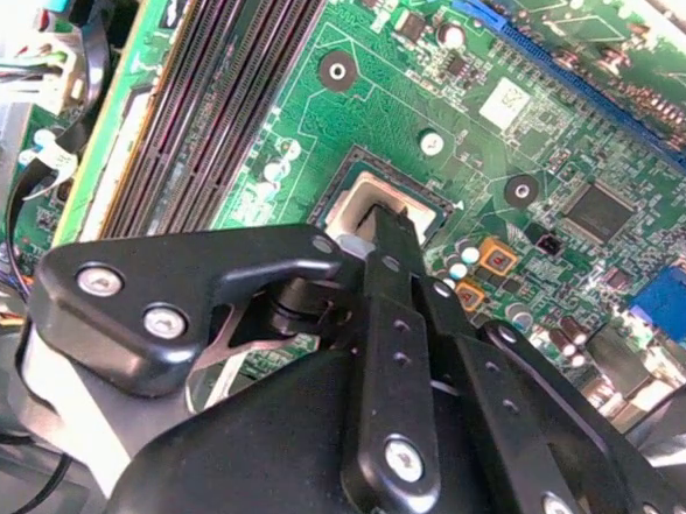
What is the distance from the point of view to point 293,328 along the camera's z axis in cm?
11.0

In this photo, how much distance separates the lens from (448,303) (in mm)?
123

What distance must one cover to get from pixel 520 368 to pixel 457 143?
8.2 cm

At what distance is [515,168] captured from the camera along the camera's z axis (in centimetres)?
16.0

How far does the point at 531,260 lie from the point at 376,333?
0.112 meters

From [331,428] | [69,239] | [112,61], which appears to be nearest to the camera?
[331,428]

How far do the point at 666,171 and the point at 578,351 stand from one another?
0.074m

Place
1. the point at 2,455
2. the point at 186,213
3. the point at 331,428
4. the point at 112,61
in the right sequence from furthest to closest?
the point at 2,455
the point at 186,213
the point at 112,61
the point at 331,428

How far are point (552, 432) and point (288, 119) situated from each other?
12.0 cm

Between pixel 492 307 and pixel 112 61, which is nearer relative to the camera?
pixel 112 61

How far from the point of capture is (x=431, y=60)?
0.477 feet

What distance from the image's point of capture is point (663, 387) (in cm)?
15.6

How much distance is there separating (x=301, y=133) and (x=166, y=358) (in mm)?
107

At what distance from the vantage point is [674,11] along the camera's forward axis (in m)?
0.075

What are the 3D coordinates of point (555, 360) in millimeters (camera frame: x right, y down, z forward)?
(92, 45, 196)

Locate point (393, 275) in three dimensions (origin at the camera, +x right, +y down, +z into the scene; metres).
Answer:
(0.013, 0.005, 0.117)

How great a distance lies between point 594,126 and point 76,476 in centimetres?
28.1

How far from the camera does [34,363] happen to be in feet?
0.239

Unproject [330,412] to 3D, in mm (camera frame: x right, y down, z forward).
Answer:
(-2, 24, 72)

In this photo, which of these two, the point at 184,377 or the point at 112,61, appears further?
the point at 112,61

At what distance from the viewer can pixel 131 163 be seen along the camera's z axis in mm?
156

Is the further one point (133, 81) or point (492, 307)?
point (492, 307)

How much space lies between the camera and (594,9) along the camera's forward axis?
0.275ft
